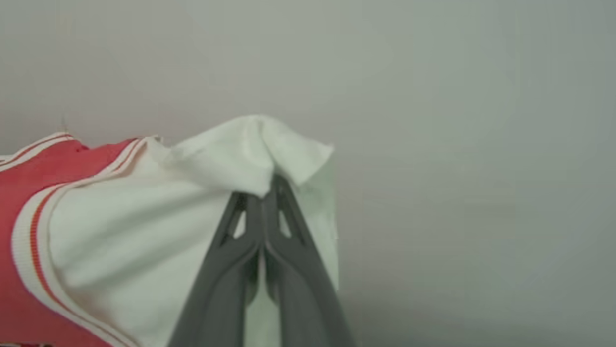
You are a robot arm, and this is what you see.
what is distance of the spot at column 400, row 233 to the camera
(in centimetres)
I'd estimate 34.6 centimetres.

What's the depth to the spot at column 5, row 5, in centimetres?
Roughly 23.8 centimetres.

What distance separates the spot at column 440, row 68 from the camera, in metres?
0.256 metres from the camera.

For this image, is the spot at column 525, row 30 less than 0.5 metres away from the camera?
Yes.

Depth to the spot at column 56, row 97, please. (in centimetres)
Estimated at 28.0 centimetres.

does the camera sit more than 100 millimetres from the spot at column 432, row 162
Yes.

